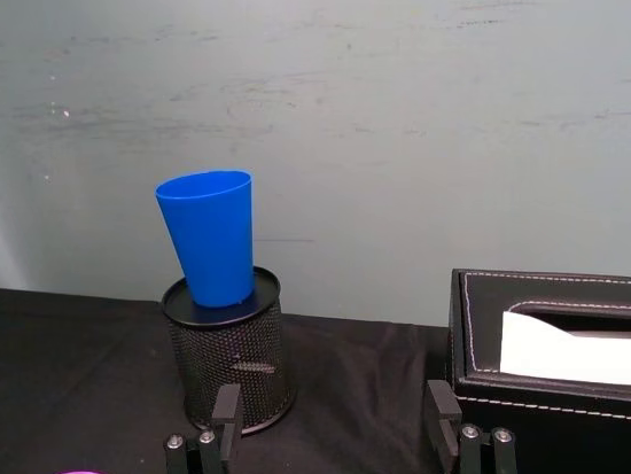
(1) The point at x=111, y=119 and the blue cup at x=210, y=238: which is further from the camera? Tell me briefly.
Solution: The point at x=111, y=119, I'd say.
(2) How far off is the point at x=279, y=195 from the blue cup at x=210, y=238, in cm? Tell me briefly.
Solution: approx 47.3 cm
(3) Length of the straight line joining the point at x=107, y=197 and the point at x=575, y=59, in cm? Tell me briefly.
Solution: Around 76.8 cm.
(4) Checking: how far is the point at x=532, y=416 from the point at x=111, y=119, in cm? Tell me briefly.
Solution: Estimated: 75.9 cm.
(5) The point at x=589, y=329 — depth, in cm? Tell me briefly.
Solution: Approximately 28.0 cm.
(6) Tell me the distance from the viewpoint to the point at x=575, y=59. [cm] Answer in a sentence.
Solution: It's 58.0 cm away.
(7) Under 50 cm from the camera, the point at x=532, y=416? True or false?
Solution: true
